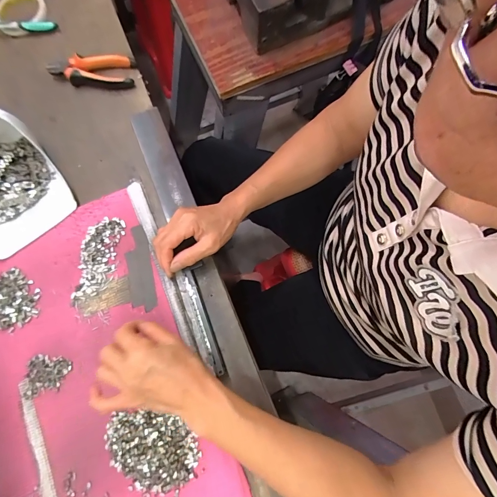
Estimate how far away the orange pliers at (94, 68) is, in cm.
51.5
